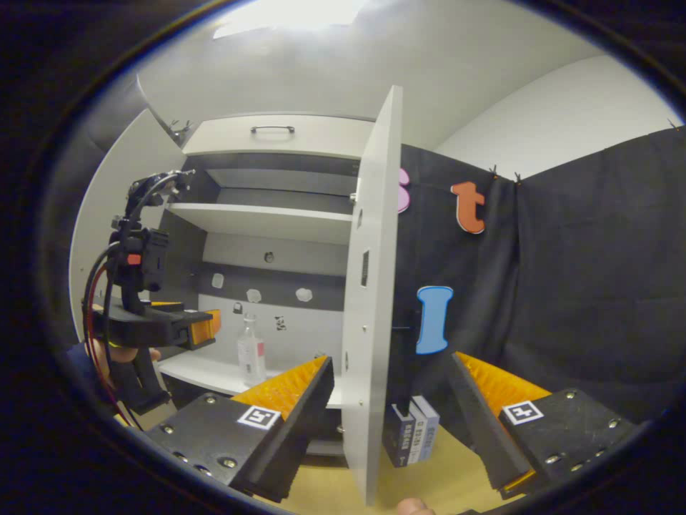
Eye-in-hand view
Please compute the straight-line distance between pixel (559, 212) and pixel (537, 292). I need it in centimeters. 42.0
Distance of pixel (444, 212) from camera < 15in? No
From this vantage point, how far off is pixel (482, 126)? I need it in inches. 48.9
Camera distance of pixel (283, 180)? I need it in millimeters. 656
